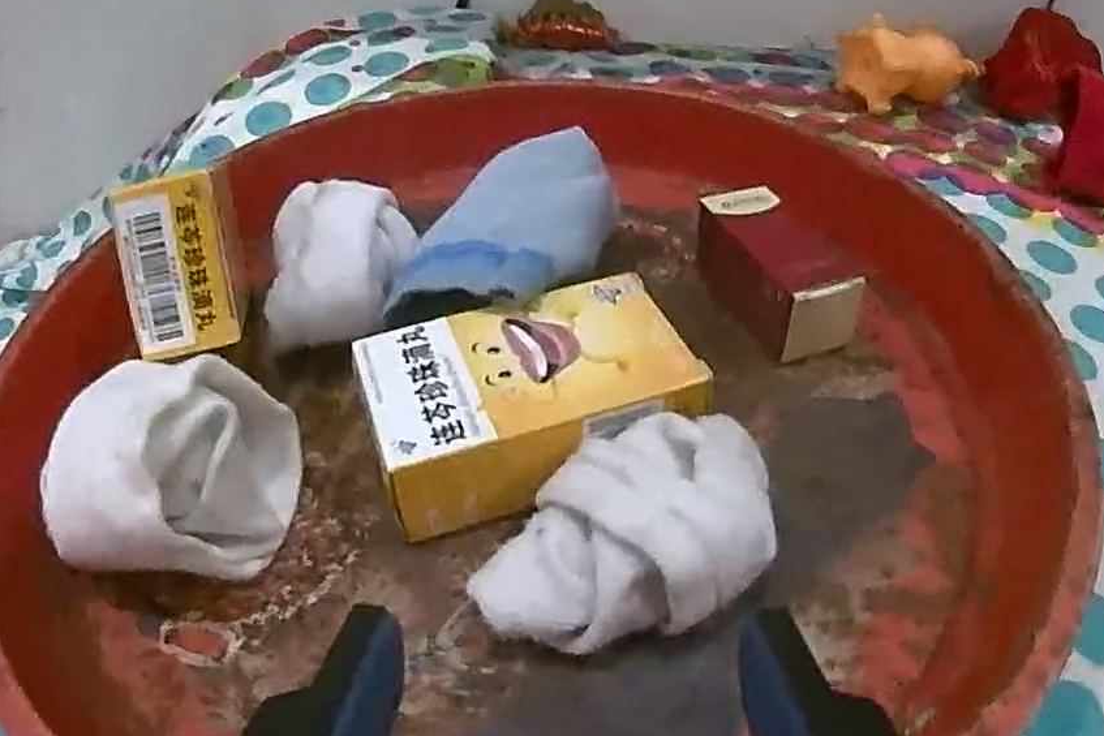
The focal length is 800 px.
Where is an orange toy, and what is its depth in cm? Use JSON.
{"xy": [909, 63], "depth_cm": 37.3}
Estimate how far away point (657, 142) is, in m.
0.334
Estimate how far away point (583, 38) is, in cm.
45.9
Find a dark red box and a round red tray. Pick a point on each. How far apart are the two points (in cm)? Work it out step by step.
Dark red box: pixel (778, 278), depth ≈ 23.9 cm
Round red tray: pixel (1039, 343), depth ≈ 20.7 cm
Difference in the image plane ≈ 7.7 cm
Depth difference = 23.9 - 20.7 = 3.2 cm
Straight-line distance = √(difference in the image plane² + depth difference²) = √(7.7² + 3.2²) = 8.3 cm
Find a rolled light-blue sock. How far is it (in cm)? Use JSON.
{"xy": [518, 226], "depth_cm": 23.9}
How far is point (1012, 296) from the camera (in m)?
0.222
